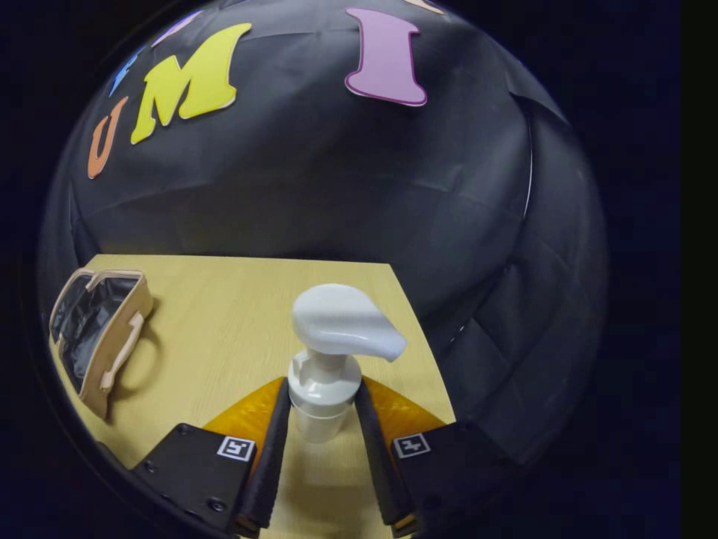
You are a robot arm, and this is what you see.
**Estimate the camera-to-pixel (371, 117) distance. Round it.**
Somewhere near 44cm.

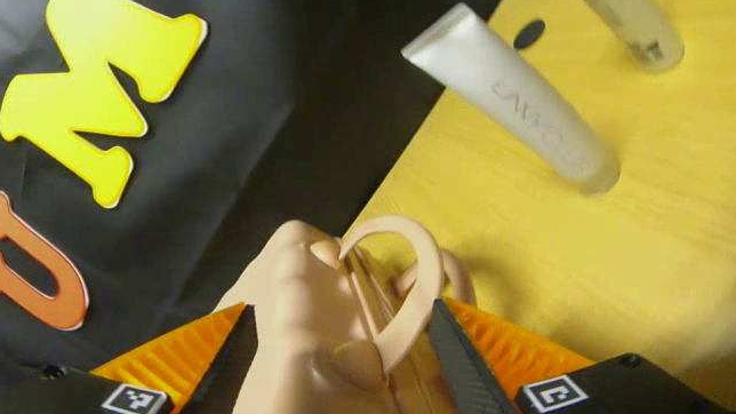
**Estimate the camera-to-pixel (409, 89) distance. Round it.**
Somewhere near 46cm.

